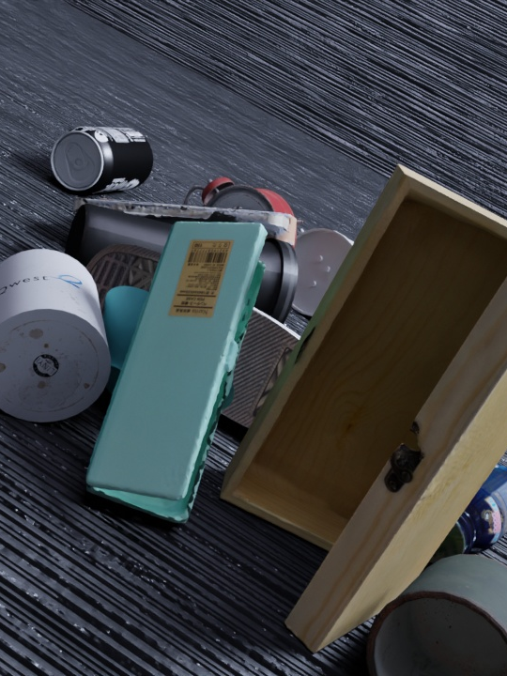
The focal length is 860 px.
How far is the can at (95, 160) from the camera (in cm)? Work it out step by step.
Edges: (49, 160), (153, 160)
Real span across the line of sight ≈ 13.1 cm
Apparent span = 153 - 49 = 104 px
Distance = focal length · real span / apparent span = 860 · 13.1 / 104 = 108.3 cm
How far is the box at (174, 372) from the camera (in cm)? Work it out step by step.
Edges: (229, 222), (134, 509)
Real span across the line of sight ≈ 18.5 cm
Apparent span = √((229 - 134)² + (509 - 222)²) = 302 px
Distance = focal length · real span / apparent span = 860 · 18.5 / 302 = 52.7 cm
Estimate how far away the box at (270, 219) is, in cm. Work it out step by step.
Edges: (78, 198), (296, 232)
Real span across the line of sight ≈ 23.3 cm
Apparent span = √((296 - 78)² + (232 - 198)²) = 221 px
Distance = focal length · real span / apparent span = 860 · 23.3 / 221 = 90.7 cm
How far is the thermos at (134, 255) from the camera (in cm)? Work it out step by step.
Edges: (66, 241), (297, 269)
Real span across the line of sight ≈ 22.4 cm
Apparent span = √((297 - 66)² + (269 - 241)²) = 233 px
Distance = focal length · real span / apparent span = 860 · 22.4 / 233 = 82.7 cm
